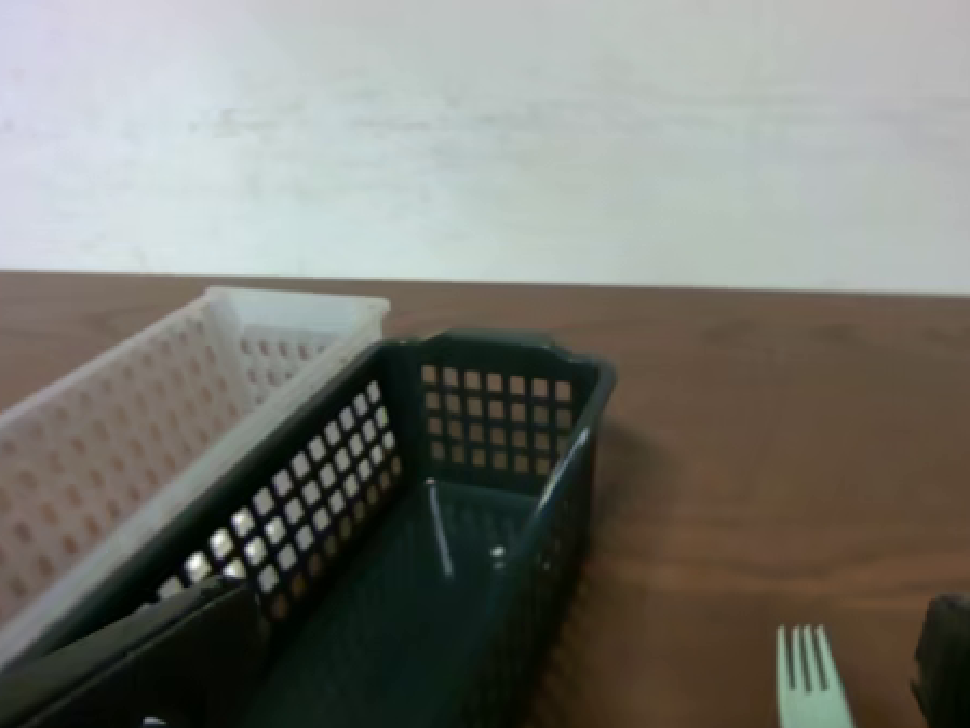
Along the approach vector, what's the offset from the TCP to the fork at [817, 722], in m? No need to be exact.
The forward offset of the fork at [817, 722] from the gripper's fingertips along the gripper's pointing direction is 0.11 meters.
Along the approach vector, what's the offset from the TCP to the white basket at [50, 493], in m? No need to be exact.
The forward offset of the white basket at [50, 493] from the gripper's fingertips along the gripper's pointing direction is 0.19 meters.
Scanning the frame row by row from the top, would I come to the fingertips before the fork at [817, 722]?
Yes.
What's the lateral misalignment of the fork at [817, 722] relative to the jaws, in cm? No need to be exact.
The lateral shift required before the jaws line up with the fork at [817, 722] is 9 centimeters right.
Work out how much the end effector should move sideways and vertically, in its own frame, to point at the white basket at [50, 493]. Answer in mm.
To center the white basket at [50, 493] on the tool axis, the gripper moves 245 millimeters left and 105 millimeters down.
